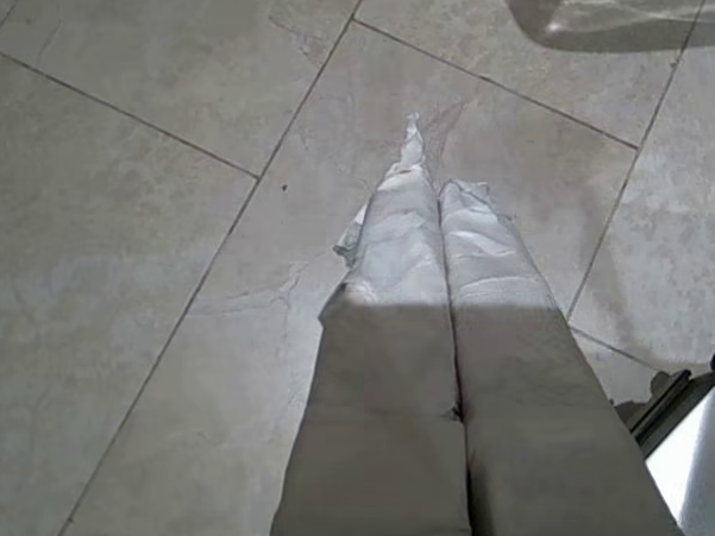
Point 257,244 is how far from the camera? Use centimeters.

approx. 78.3 centimetres

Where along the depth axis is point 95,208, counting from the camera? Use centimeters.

approx. 79.0 centimetres

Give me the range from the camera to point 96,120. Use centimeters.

approx. 80.9 centimetres

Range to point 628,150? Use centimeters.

approx. 80.0 centimetres

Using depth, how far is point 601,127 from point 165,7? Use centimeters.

approx. 48.7 centimetres

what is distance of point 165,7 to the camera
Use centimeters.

approx. 83.7 centimetres

